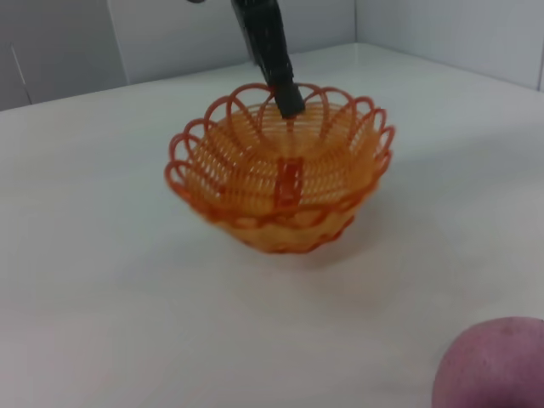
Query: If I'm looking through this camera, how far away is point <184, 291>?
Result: Point <184, 291> sits about 31.2 centimetres away.
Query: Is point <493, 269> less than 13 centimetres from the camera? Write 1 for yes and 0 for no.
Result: 0
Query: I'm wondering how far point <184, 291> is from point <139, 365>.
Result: Looks like 6.0 centimetres.
